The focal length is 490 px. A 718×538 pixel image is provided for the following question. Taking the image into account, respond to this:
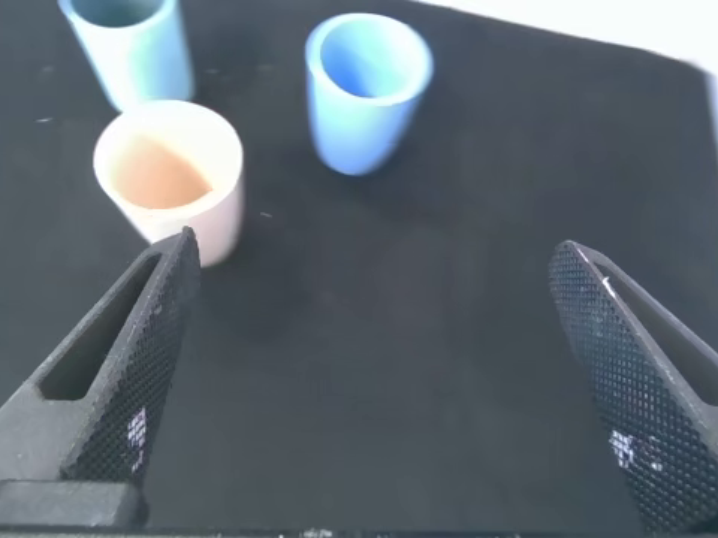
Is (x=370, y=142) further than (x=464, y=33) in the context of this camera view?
No

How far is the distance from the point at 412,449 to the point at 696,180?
1.207 feet

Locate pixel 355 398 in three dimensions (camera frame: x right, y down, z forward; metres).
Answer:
(-0.003, 0.089, 0.333)

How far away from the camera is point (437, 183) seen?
41.5cm

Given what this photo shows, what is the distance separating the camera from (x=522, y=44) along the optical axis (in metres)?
0.499

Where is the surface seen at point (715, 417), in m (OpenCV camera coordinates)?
(0.056, 0.024, 0.078)

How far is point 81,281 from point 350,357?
19.8 cm

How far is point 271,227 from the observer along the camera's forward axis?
1.231 feet

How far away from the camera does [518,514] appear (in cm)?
31.9

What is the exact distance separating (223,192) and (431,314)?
0.179m

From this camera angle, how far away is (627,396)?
9.5 centimetres

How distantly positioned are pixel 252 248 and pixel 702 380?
1.032 feet

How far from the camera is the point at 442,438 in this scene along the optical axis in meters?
0.332

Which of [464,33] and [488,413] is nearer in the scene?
[488,413]

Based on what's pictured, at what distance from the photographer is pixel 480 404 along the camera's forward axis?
34.5cm

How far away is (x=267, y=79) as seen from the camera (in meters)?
0.431

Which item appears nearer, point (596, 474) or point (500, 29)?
point (596, 474)

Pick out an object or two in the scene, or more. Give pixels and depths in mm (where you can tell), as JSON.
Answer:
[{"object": "cream cup", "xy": [169, 177], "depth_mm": 326}, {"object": "teal-green cup", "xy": [132, 42], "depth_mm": 315}, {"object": "light blue cup", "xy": [367, 90]}]
